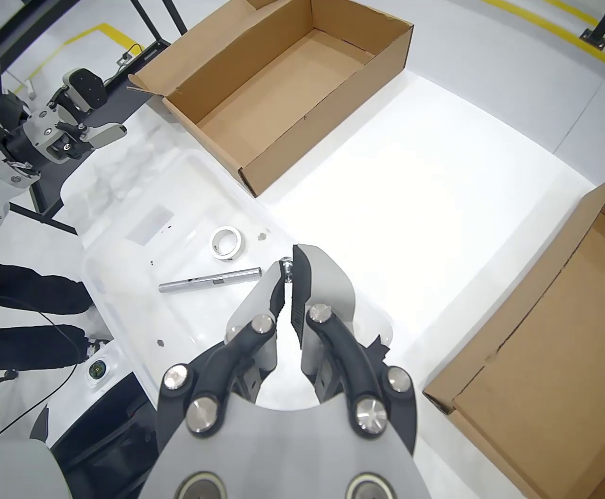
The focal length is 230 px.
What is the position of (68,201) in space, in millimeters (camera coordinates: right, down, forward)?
(-434, -115, 416)

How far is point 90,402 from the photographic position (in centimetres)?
59.3

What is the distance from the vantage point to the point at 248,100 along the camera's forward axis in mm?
404

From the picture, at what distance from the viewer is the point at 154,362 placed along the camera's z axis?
302 mm

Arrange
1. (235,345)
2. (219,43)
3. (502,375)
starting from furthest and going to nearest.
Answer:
1. (219,43)
2. (502,375)
3. (235,345)

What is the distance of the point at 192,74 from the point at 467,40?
0.50 meters

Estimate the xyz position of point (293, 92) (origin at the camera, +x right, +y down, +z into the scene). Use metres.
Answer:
(0.002, -0.299, 0.387)

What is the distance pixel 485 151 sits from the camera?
0.29m

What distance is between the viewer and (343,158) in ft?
1.09

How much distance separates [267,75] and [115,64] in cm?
231.2

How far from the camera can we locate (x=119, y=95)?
35.17 inches

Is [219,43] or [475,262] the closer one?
[475,262]

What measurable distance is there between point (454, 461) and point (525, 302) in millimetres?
177

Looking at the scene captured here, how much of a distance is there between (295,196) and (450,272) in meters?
0.23

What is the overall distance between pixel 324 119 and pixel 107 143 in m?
0.31

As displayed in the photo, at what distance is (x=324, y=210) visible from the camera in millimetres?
317

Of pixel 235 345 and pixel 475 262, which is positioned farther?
pixel 475 262

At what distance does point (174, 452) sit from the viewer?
0.05 meters

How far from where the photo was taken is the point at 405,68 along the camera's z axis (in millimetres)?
353

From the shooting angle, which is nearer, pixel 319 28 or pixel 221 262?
pixel 221 262

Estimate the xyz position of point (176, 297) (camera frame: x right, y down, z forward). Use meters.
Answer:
(-0.165, 0.055, 0.324)

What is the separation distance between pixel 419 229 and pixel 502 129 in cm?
21.2

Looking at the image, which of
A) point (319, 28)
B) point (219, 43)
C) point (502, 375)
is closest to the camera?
point (502, 375)
